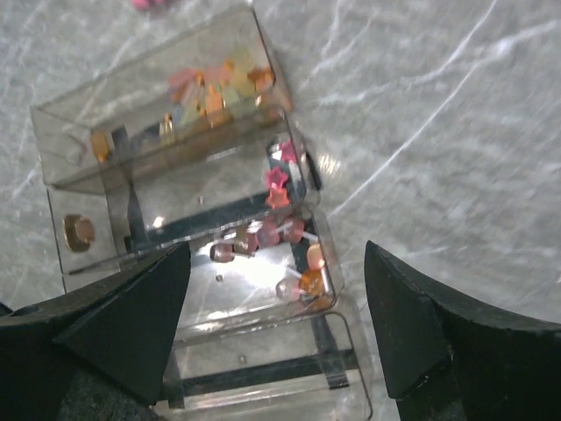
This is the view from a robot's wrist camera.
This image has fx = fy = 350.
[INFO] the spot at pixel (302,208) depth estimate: 0.310 m
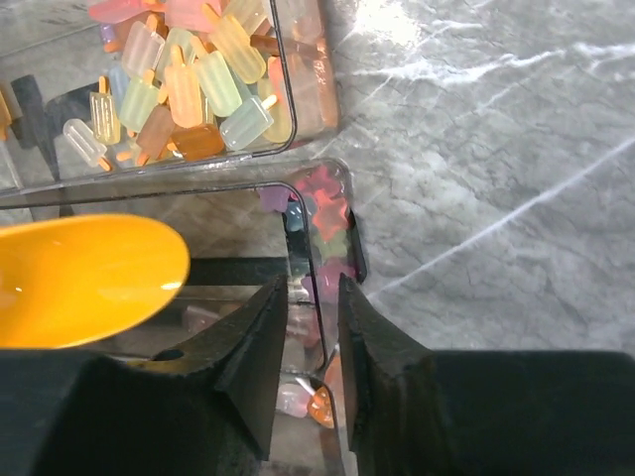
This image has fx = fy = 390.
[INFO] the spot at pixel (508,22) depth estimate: 0.148 m
